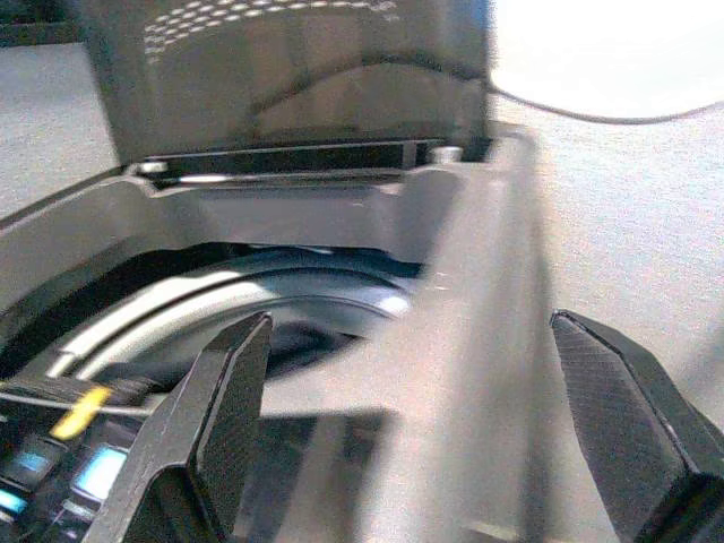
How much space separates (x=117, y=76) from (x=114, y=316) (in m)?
0.26

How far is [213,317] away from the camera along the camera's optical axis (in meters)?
0.55

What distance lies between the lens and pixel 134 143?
51.9cm

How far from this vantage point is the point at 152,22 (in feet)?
1.47

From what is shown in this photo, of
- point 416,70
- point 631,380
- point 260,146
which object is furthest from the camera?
point 260,146

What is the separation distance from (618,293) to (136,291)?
0.57 meters

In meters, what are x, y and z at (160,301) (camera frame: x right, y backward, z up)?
(-0.233, -0.527, -0.043)

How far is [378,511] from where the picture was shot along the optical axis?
0.366ft

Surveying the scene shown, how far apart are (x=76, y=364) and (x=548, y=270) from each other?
1.779 ft

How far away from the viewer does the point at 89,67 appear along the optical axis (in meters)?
0.49

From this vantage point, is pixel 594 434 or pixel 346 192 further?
pixel 346 192

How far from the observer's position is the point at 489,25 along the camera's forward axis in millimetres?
341

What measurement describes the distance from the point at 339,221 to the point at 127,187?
244 mm

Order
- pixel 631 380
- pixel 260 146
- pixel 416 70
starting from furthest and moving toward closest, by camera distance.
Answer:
pixel 260 146 → pixel 416 70 → pixel 631 380

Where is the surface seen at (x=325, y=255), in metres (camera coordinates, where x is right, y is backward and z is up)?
(-0.040, -0.495, 0.010)

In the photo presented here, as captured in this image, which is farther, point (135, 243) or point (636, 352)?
point (135, 243)

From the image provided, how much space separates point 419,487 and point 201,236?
45.1 centimetres

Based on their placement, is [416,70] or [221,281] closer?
[416,70]

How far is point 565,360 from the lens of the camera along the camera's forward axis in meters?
0.11

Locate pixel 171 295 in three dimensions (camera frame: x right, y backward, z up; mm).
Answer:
(-222, -532, -36)

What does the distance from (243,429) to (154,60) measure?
486mm

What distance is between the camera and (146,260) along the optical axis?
52.7 cm

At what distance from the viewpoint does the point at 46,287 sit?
1.450 ft
